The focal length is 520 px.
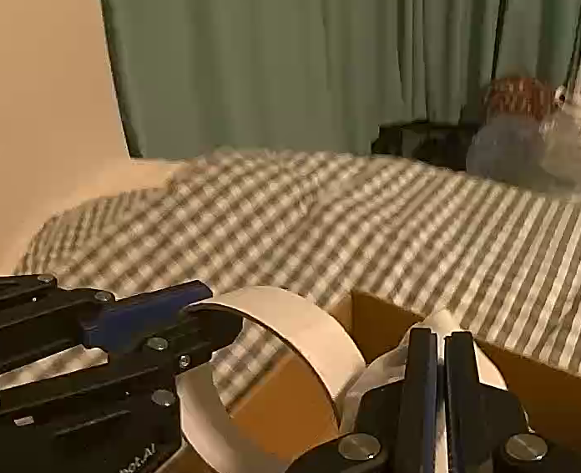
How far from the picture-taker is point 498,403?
9.3 centimetres

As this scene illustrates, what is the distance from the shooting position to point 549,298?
42.9 centimetres

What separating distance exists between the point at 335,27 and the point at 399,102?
0.76 metres

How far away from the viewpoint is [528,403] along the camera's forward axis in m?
0.30

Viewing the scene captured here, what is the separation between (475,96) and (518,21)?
423mm

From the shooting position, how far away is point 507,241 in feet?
1.64

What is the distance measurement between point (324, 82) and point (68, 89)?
3.294 ft

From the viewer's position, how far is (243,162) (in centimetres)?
53.4

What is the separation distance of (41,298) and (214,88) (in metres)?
1.12

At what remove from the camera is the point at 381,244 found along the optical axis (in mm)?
501

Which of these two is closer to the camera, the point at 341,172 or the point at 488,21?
the point at 341,172

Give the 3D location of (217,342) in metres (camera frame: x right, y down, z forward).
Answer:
(-0.029, 0.040, 0.194)

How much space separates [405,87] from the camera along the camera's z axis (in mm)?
2297

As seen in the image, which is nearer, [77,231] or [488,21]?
[77,231]

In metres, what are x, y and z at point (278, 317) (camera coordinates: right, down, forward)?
(-0.005, 0.029, 0.190)

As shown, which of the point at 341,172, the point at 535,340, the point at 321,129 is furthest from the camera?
the point at 321,129

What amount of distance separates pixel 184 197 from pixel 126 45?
0.59 meters

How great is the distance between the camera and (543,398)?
0.971 ft

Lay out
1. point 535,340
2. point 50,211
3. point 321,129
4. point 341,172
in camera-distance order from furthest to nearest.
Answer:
point 321,129 → point 50,211 → point 341,172 → point 535,340

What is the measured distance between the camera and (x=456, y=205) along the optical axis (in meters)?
0.56

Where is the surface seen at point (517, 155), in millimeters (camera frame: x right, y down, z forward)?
(775, -283, 1640)

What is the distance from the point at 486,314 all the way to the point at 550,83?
2.04m

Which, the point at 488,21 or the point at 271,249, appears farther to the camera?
the point at 488,21
